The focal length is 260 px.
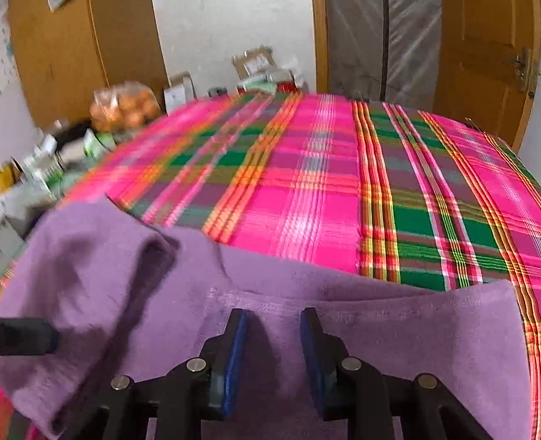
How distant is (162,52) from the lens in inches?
51.32

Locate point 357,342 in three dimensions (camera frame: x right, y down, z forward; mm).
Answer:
(44, 60, 111)

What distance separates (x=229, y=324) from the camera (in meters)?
0.099

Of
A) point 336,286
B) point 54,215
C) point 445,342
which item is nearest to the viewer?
point 445,342

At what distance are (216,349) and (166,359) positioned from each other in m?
0.059

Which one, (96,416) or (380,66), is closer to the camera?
(96,416)

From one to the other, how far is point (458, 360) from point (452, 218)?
0.510 ft

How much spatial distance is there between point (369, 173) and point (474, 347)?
0.674 feet

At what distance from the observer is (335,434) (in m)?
0.080

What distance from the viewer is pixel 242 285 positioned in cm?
14.8

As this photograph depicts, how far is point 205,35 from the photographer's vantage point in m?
1.218

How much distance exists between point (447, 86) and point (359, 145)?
4.892 ft

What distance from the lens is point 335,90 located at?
1.595 meters

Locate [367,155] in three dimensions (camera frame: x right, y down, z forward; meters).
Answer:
(0.117, -0.081, 0.289)

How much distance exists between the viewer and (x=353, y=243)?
188 mm

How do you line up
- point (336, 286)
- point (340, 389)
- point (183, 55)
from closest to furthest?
point (340, 389) < point (336, 286) < point (183, 55)

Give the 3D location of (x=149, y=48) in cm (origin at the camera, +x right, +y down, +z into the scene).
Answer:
(-72.9, -108.1, 117.5)

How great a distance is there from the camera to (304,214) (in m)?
0.217

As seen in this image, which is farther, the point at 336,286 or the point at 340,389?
the point at 336,286

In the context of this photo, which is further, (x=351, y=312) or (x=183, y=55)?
(x=183, y=55)

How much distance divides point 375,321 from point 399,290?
27 mm

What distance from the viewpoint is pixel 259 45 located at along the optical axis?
1.232m

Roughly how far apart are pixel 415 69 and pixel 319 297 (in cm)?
189.6
